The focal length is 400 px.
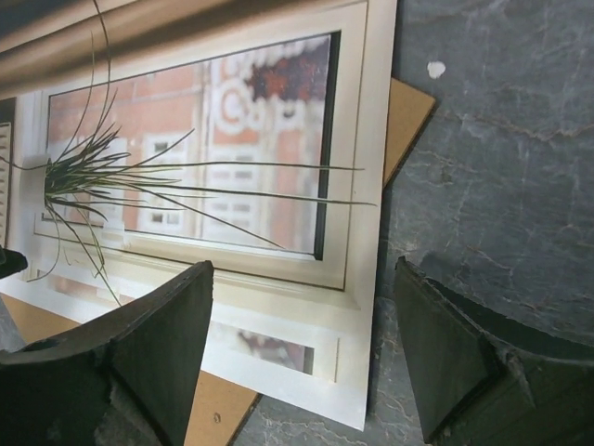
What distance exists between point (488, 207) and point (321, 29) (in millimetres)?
106

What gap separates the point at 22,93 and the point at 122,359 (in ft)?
1.204

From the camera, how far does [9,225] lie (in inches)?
14.12

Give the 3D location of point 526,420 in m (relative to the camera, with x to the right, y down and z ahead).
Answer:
(0.035, 0.030, 0.060)

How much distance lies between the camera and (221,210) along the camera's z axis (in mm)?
211

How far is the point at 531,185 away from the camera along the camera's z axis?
134mm

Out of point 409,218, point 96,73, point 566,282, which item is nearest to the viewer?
point 566,282

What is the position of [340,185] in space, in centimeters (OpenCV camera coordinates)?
(1.9, -1.6, 17.1)

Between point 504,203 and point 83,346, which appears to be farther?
point 504,203

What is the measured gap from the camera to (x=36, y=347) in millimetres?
78

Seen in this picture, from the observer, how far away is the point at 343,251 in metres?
0.169

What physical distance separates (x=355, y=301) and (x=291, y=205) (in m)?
0.052

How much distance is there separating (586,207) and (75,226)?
30.3cm

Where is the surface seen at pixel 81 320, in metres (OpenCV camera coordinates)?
(-0.153, 0.069, 0.286)

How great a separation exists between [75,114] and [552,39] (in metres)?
0.299

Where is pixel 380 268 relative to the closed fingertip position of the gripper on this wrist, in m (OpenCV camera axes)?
(0.032, 0.001, 0.015)

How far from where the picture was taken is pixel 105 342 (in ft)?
0.248

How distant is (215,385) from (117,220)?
12.6cm

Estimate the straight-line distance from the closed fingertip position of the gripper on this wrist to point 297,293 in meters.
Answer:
0.036

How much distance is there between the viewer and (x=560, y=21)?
13.1 centimetres

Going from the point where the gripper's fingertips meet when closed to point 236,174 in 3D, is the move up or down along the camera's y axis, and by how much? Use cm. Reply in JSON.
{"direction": "up", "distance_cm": 4.2}

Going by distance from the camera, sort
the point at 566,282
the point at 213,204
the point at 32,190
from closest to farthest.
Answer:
the point at 566,282, the point at 213,204, the point at 32,190

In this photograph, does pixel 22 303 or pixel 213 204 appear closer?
pixel 213 204

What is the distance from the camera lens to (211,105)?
0.217 meters

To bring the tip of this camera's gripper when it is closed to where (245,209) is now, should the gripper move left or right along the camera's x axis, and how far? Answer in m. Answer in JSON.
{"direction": "left", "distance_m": 0.028}

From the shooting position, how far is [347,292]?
0.168 metres

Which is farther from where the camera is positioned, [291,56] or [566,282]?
[291,56]
